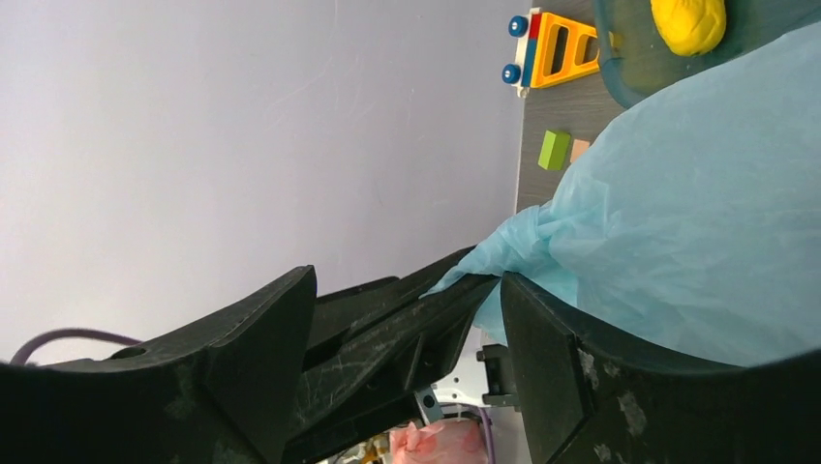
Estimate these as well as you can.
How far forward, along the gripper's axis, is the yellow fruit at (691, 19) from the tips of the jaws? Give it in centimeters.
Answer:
Roughly 28 cm ahead of the tips.
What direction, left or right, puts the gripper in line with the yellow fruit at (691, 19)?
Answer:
Right, that's it.
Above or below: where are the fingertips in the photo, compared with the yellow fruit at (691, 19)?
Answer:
The fingertips appear below the yellow fruit at (691, 19) in the photo.
